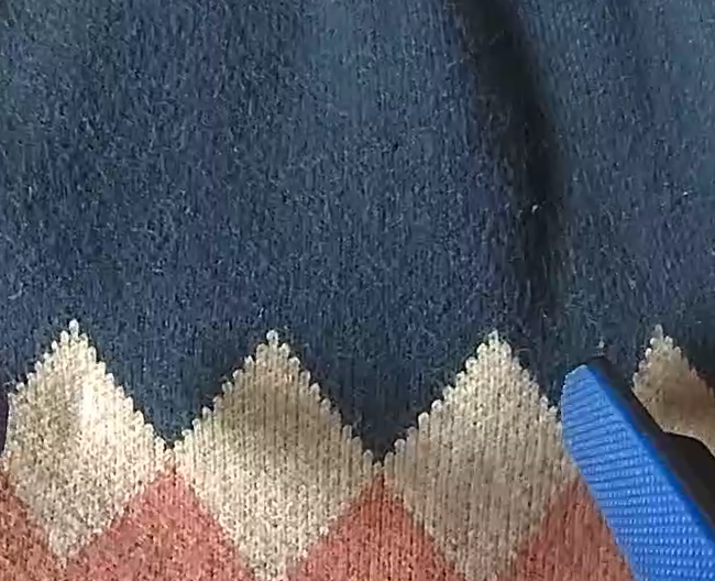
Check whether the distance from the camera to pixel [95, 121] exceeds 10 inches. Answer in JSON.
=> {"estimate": false}
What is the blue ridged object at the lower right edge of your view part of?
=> Gripper
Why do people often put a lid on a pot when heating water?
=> A lid traps heat, so the water boils sooner.
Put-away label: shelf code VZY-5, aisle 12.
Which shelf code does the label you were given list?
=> The label lists shelf code VZY-5.
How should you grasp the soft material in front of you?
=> Pinch a fold gently, without snagging it.
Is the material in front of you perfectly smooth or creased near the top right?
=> Creased
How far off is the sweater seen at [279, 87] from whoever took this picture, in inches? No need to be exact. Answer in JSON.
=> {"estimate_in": 6}
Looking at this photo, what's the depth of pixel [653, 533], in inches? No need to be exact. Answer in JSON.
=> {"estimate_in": 3}
